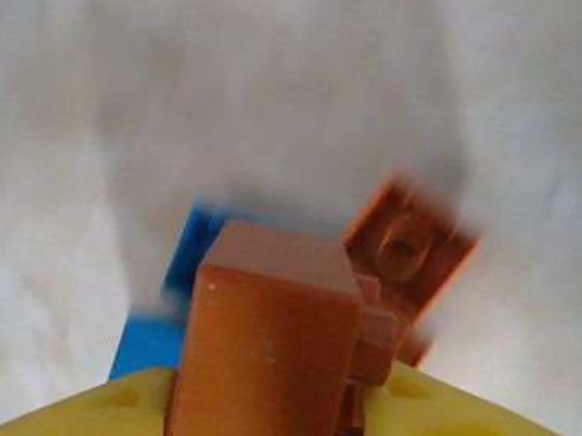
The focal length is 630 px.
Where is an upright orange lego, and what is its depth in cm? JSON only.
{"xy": [262, 388], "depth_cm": 7.0}
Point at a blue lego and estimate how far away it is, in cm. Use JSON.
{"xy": [157, 332], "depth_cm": 19.5}
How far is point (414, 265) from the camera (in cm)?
18.0
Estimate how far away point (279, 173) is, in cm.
22.2
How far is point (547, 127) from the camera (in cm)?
19.3
